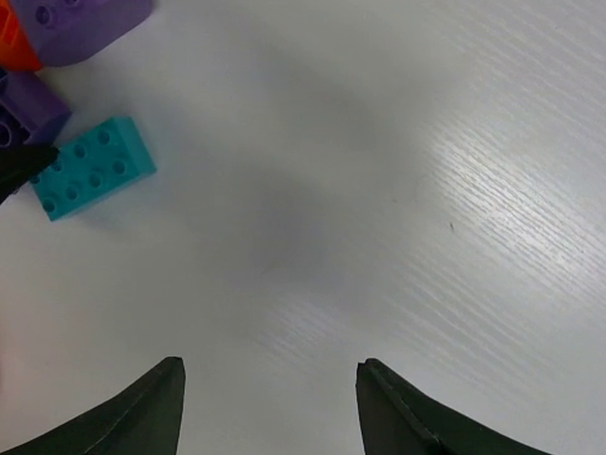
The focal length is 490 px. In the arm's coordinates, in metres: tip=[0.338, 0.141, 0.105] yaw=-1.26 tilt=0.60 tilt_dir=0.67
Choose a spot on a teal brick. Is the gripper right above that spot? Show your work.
Teal brick: pixel (107, 158)
Spot straight below the gripper: (324, 272)
Offset right in the image ≈ -0.110 m
Offset up in the image ≈ 0.059 m
Image right, in the arm's axes = (cos(yaw), sin(yaw)) = (cos(-1.26), sin(-1.26)) = (0.306, -0.952)
Image up, in the arm's axes = (-sin(yaw), cos(yaw)) = (0.952, 0.306)
Move = offset right × image right + offset up × image up = -0.110 × (0.306, -0.952) + 0.059 × (0.952, 0.306) = (0.023, 0.123) m
Goal = tip + move = (0.338, 0.141) + (0.023, 0.123) = (0.361, 0.264) m
Length of the move = √(0.023² + 0.123²) = 0.125 m
Lined up (within 0.02 m)? 0.125 ≥ 0.02, so no
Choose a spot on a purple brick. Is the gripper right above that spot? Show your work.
Purple brick: pixel (21, 112)
Spot straight below the gripper: (324, 272)
Offset right in the image ≈ -0.155 m
Offset up in the image ≈ 0.082 m
Image right, in the arm's axes = (cos(yaw), sin(yaw)) = (cos(-1.26), sin(-1.26)) = (0.306, -0.952)
Image up, in the arm's axes = (-sin(yaw), cos(yaw)) = (0.952, 0.306)
Move = offset right × image right + offset up × image up = -0.155 × (0.306, -0.952) + 0.082 × (0.952, 0.306) = (0.031, 0.173) m
Goal = tip + move = (0.338, 0.141) + (0.031, 0.173) = (0.369, 0.314) m
Length of the move = √(0.031² + 0.173²) = 0.176 m
Lined up (within 0.02 m)? 0.176 ≥ 0.02, so no
